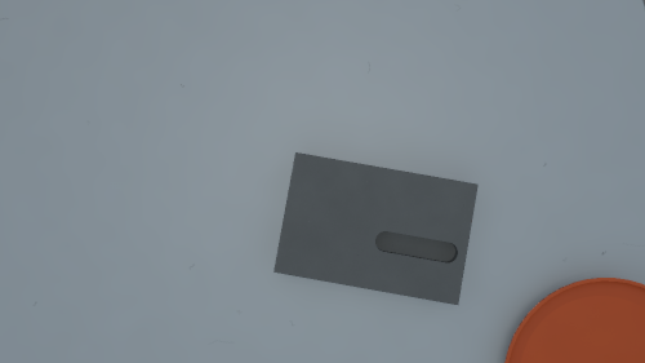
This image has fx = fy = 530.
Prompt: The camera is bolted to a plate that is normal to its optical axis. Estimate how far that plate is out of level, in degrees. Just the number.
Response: 5

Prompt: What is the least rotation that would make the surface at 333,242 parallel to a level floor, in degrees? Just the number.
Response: 0

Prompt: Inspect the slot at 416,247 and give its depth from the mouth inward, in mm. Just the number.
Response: 9

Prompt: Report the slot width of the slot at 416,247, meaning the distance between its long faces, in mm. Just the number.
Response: 13

